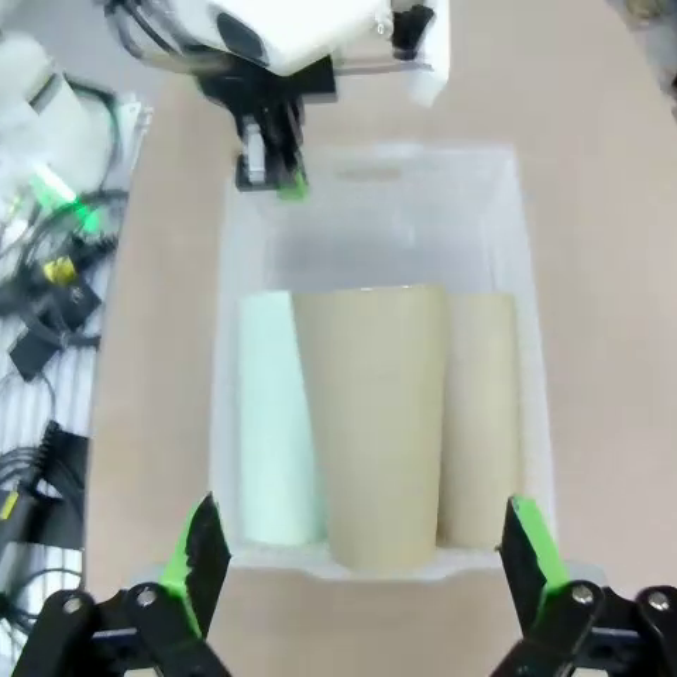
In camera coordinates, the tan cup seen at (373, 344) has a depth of twenty-four centimetres.
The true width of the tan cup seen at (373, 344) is seven centimetres.
